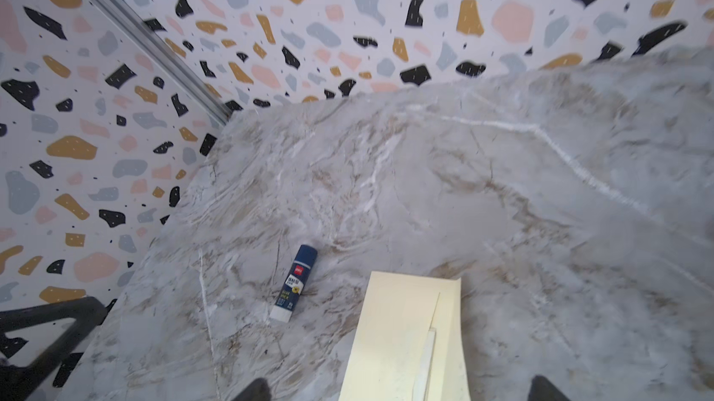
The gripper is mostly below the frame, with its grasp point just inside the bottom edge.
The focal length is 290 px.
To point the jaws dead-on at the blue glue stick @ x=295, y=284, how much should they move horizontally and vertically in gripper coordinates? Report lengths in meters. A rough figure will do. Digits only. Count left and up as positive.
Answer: 0.13, -0.15
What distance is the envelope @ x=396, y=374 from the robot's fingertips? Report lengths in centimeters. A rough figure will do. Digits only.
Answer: 23
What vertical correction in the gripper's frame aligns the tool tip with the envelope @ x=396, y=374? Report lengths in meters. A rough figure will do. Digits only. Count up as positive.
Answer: -0.18
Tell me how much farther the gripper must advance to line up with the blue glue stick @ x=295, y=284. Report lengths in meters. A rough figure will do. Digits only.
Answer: 0.25
